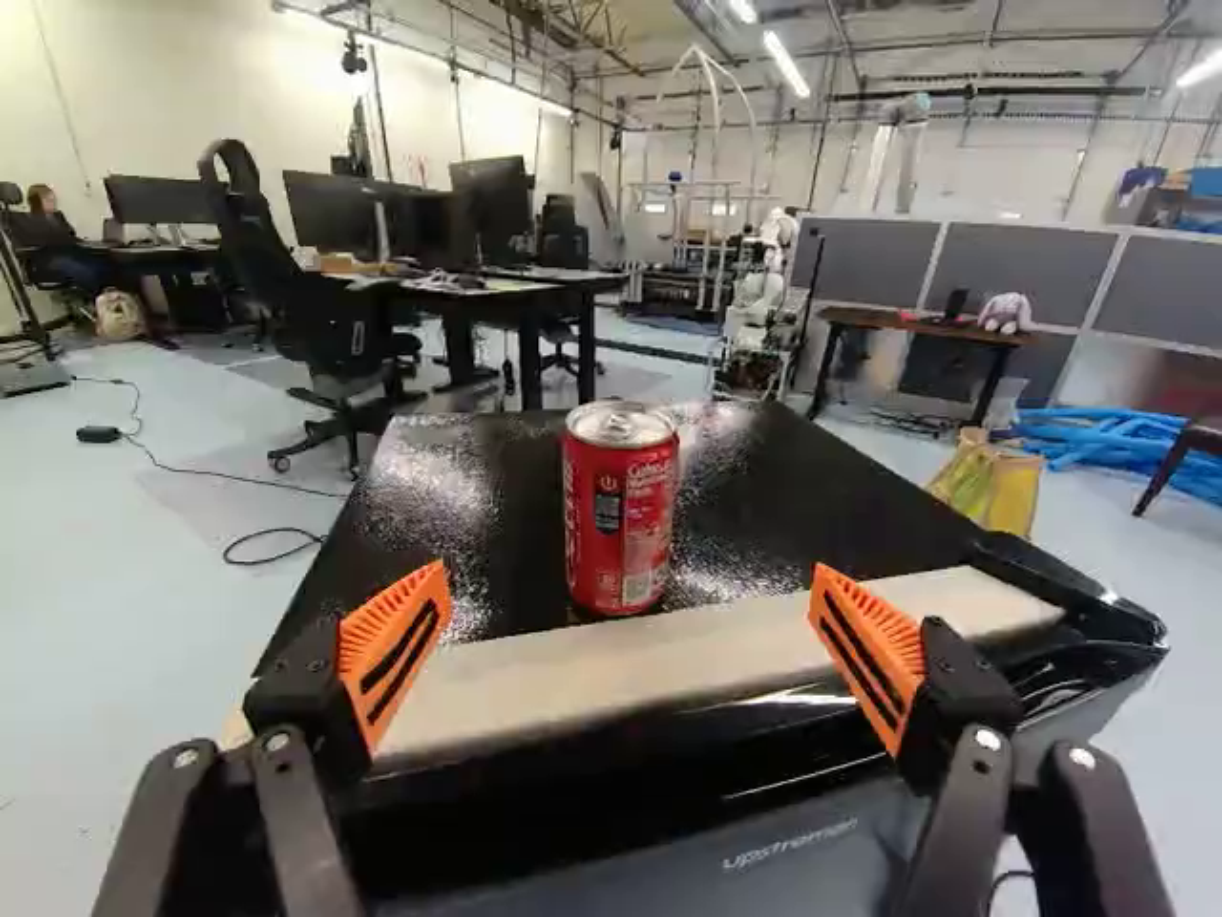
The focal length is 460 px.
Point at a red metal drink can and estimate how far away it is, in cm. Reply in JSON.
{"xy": [623, 511], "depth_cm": 22.4}
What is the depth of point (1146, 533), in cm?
189.7
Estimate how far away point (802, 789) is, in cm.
20.4
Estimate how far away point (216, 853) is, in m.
0.098
